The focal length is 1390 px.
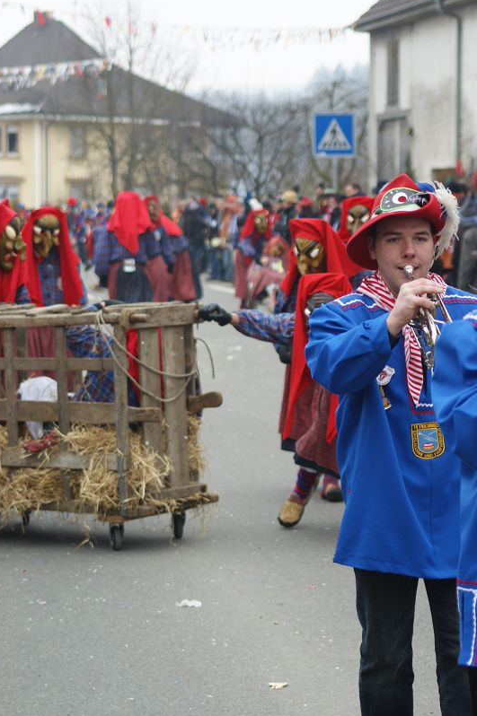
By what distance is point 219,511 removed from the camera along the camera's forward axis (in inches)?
341

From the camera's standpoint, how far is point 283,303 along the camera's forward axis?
8419mm

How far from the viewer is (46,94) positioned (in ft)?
260

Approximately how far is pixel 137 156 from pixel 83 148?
18.5m

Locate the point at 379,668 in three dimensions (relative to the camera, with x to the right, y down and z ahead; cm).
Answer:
(38, 84, 375)

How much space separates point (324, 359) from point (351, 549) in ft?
1.74

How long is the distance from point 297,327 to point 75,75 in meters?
39.6

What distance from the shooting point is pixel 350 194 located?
19.3 metres

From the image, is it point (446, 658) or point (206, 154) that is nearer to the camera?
point (446, 658)

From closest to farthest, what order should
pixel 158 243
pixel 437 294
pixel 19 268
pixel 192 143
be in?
pixel 437 294 → pixel 19 268 → pixel 158 243 → pixel 192 143

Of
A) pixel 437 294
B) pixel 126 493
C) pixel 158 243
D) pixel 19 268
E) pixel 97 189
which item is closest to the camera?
pixel 437 294

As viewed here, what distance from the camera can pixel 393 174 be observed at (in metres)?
38.0

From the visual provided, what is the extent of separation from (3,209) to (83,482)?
278 cm

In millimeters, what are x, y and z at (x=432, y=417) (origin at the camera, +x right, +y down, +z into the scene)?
(523, 161, 3741)

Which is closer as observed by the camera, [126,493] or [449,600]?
[449,600]

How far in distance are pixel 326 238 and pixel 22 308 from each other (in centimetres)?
184

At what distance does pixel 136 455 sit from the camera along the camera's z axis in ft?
24.5

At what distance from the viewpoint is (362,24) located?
36.7m

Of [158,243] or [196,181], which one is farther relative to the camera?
[196,181]

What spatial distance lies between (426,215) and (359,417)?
1.89 feet

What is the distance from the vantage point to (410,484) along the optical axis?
3751 mm

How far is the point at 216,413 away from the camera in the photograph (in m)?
12.8

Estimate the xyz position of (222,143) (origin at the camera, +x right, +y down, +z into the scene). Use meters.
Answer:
(-0.61, -8.10, 52.35)
